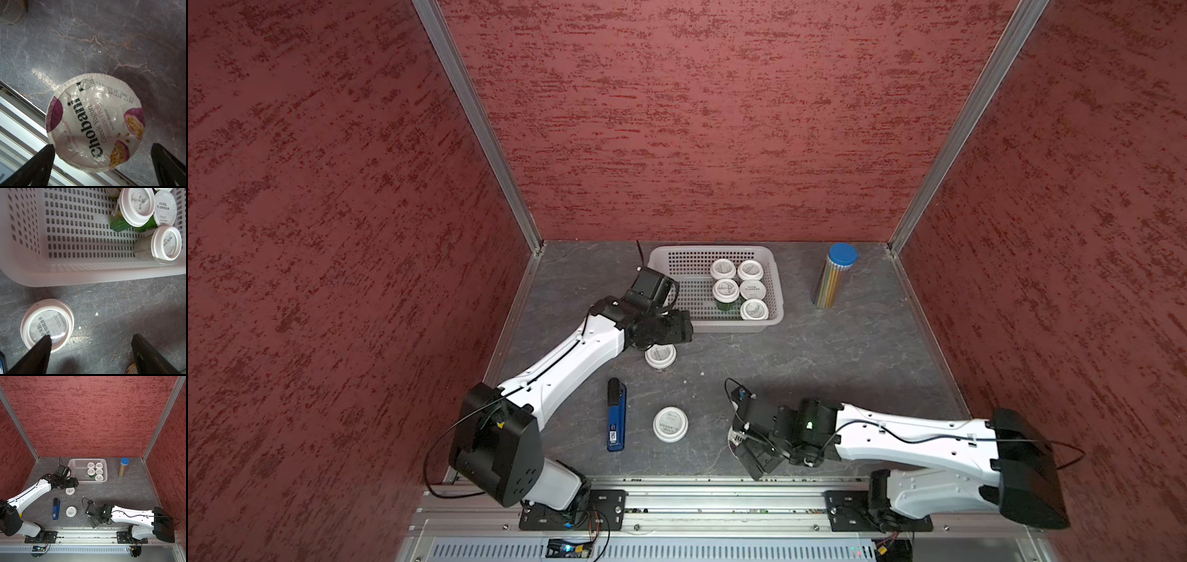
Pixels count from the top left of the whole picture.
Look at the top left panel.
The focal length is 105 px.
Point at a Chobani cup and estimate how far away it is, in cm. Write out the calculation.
Position in the image: (94, 122)
Opposite edges: (69, 79), (120, 164)
Size in pixels = √((120 − 69)² + (164 − 79)²) = 99 px
Real size ≈ 8.3 cm
Distance from the camera = focal length × real size / size in pixels = 105 × 8.3 / 99 = 8.8 cm
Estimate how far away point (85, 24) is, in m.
0.140
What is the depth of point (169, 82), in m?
0.152
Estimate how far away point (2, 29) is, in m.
0.141
